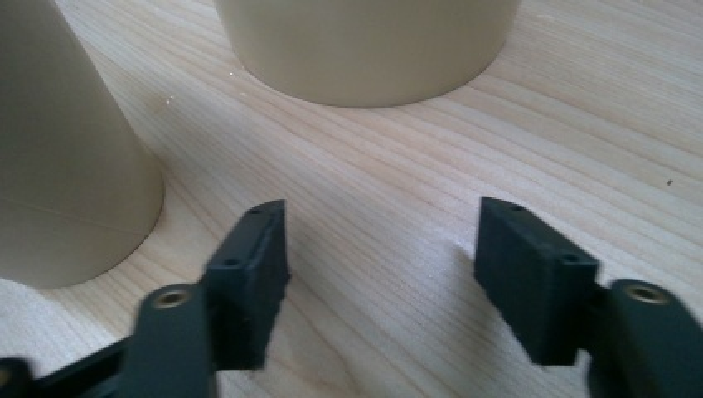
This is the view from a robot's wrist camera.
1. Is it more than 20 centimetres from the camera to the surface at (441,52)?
No.
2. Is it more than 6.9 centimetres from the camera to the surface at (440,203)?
Yes.
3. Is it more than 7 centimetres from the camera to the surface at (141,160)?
Yes.
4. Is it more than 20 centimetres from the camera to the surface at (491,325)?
No.
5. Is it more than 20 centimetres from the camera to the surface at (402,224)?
No.
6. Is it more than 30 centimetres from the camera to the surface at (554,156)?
No.
